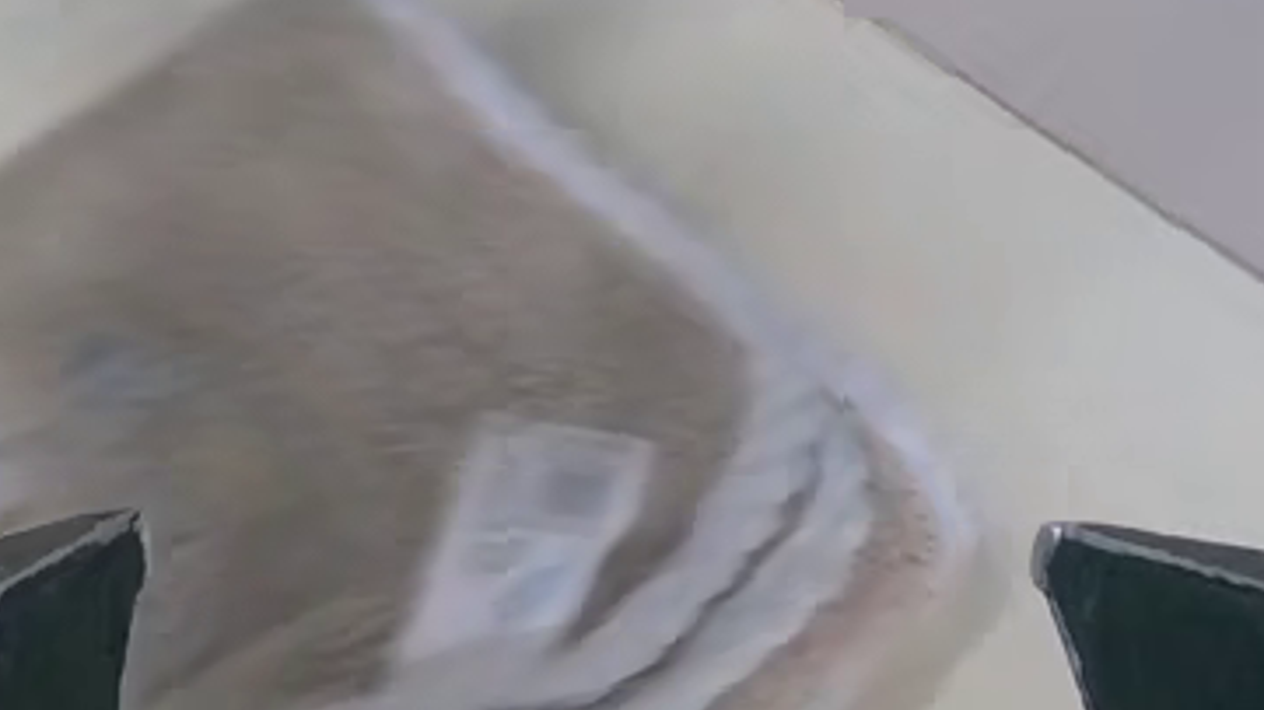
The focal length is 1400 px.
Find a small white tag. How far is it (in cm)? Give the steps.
Pixel: (544, 512)
Edge pixels: (496, 643), (571, 428)
Size in the image = √((571 - 496)² + (643 - 428)²) = 228 px
Real size ≈ 3.7 cm
Depth = focal length · real size / size in the image = 1400 · 3.7 / 228 = 22.7 cm
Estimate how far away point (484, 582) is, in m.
0.213
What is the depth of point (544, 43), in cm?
27.4
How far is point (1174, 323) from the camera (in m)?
0.250
